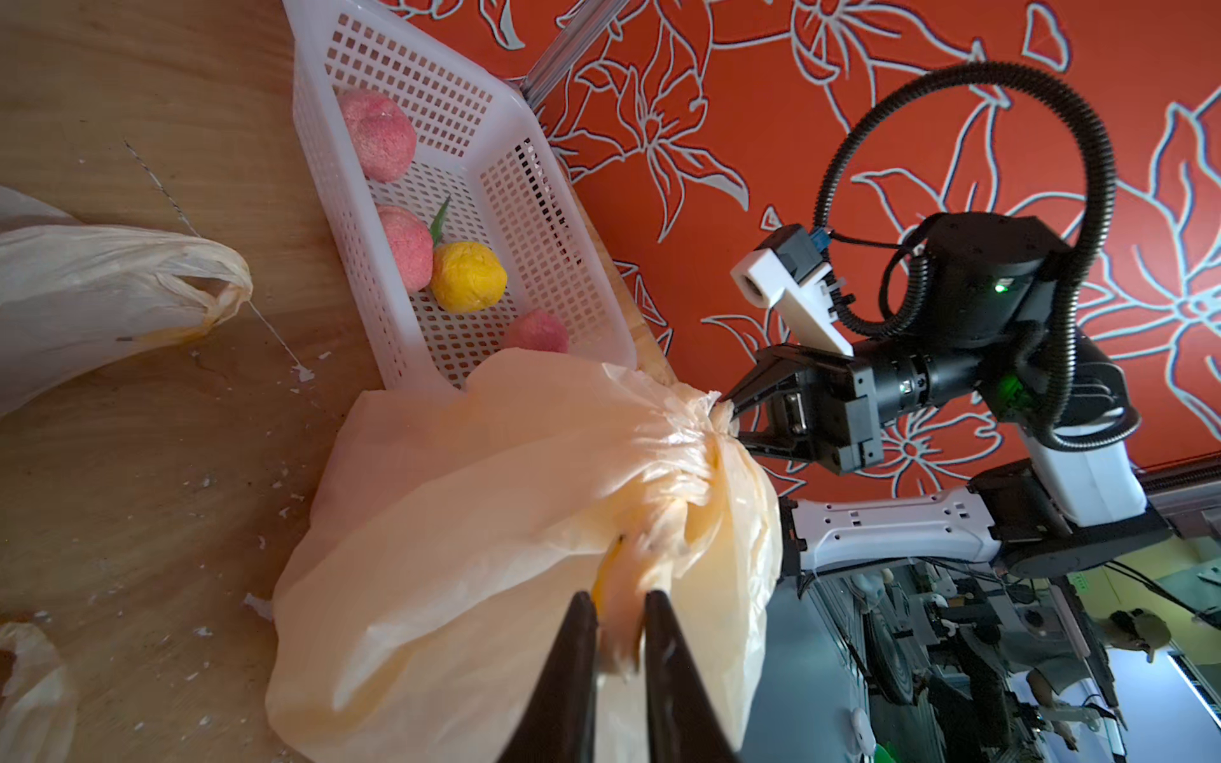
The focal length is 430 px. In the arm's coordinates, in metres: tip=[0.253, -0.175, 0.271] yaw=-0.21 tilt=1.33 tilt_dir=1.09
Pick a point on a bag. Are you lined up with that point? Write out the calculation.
Bag: pixel (108, 292)
Where the gripper would land, going straight down: (618, 611)
Error right in the picture ≈ -0.155 m
Error up in the picture ≈ 0.148 m
Picture right, in the arm's axes = (cos(yaw), sin(yaw)) = (cos(-0.21), sin(-0.21)) = (0.978, -0.208)
Picture up, in the arm's axes = (-sin(yaw), cos(yaw)) = (0.208, 0.978)
Move = error right × picture right + error up × picture up = -0.155 × (0.978, -0.208) + 0.148 × (0.208, 0.978) = (-0.121, 0.177) m
New position = tip + move = (0.253, -0.175) + (-0.121, 0.177) = (0.132, 0.002) m
Length of the move = √((-0.121)² + 0.177²) = 0.214 m
Lined up (within 0.02 m)? 0.214 ≥ 0.02, so no
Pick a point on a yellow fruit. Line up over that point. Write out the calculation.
Yellow fruit: pixel (468, 274)
Where the gripper would land, going straight down: (618, 611)
Error right in the picture ≈ -0.001 m
Error up in the picture ≈ 0.291 m
Picture right, in the arm's axes = (cos(yaw), sin(yaw)) = (cos(-0.21), sin(-0.21)) = (0.978, -0.208)
Picture up, in the arm's axes = (-sin(yaw), cos(yaw)) = (0.208, 0.978)
Move = error right × picture right + error up × picture up = -0.001 × (0.978, -0.208) + 0.291 × (0.208, 0.978) = (0.060, 0.285) m
New position = tip + move = (0.253, -0.175) + (0.060, 0.285) = (0.313, 0.110) m
Length of the move = √(0.060² + 0.285²) = 0.291 m
Already lined up (within 0.02 m)? 0.291 ≥ 0.02, so no
